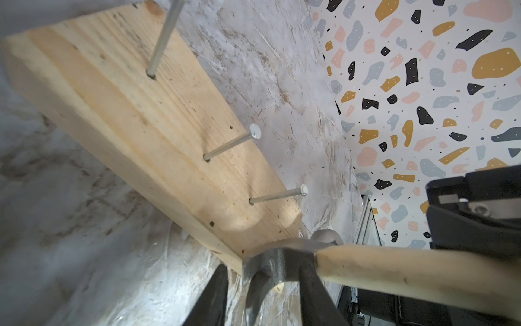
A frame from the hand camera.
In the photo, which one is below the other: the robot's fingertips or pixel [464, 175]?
the robot's fingertips
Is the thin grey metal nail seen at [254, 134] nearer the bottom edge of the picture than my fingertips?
no
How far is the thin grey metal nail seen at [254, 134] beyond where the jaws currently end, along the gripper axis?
20 mm
